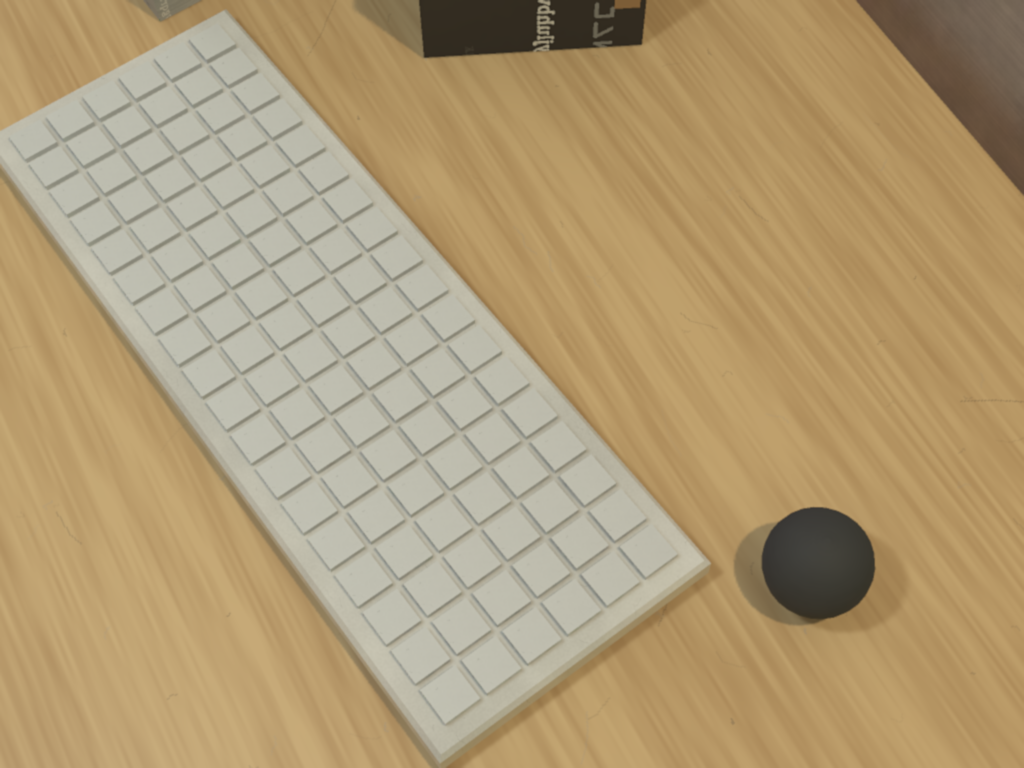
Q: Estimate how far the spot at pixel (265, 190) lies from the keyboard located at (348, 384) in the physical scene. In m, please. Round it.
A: 0.11 metres
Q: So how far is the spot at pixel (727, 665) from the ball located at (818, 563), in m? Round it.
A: 0.06 metres
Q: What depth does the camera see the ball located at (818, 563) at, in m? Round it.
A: 0.56 metres
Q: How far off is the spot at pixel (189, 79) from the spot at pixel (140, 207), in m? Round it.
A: 0.07 metres
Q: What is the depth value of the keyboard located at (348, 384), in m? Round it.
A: 0.63 metres
